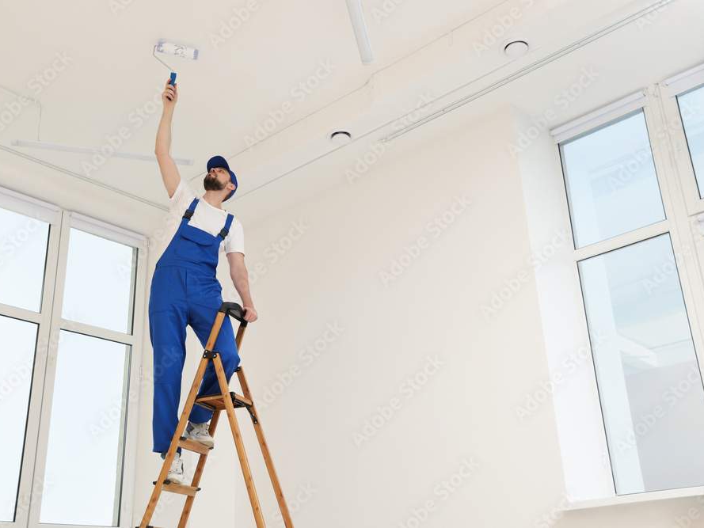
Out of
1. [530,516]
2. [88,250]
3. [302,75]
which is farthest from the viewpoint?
[88,250]

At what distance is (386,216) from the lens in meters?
4.74

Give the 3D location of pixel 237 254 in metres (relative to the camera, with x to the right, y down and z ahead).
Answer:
(-0.58, -0.05, 3.27)

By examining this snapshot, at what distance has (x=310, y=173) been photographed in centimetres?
497

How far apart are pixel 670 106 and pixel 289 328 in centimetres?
304

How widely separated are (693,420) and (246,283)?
2.52m

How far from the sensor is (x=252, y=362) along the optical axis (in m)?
5.23

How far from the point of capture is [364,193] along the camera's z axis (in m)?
4.94

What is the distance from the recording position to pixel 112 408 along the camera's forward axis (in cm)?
494

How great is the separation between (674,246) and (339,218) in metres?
2.32

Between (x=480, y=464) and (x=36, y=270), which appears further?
(x=36, y=270)

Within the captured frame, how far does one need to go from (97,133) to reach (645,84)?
3.67 m

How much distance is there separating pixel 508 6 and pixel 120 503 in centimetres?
427

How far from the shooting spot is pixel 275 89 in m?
4.29

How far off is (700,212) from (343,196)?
7.99ft

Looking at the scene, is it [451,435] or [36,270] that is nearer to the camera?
[451,435]

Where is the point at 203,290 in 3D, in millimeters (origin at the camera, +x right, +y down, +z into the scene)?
(-692, 122, 3027)

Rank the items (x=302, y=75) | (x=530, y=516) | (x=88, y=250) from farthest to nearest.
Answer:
(x=88, y=250), (x=302, y=75), (x=530, y=516)

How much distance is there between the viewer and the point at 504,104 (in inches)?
173

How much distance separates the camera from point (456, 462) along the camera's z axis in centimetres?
387

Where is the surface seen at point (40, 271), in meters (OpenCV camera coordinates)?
(-2.31, 0.06, 4.78)

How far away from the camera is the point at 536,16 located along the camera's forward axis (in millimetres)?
3554
